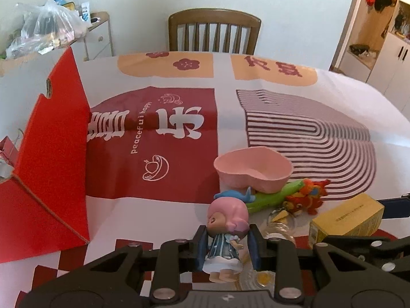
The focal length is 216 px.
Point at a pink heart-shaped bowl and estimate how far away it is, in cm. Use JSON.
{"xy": [253, 171], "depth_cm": 20.5}
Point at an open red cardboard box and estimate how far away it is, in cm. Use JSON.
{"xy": [48, 171], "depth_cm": 11.2}
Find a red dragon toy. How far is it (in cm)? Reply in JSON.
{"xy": [305, 195], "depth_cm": 19.8}
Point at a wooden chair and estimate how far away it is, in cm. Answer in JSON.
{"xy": [215, 16], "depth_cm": 80.6}
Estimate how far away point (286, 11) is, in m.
0.82
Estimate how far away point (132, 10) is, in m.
0.72
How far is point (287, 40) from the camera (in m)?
0.96
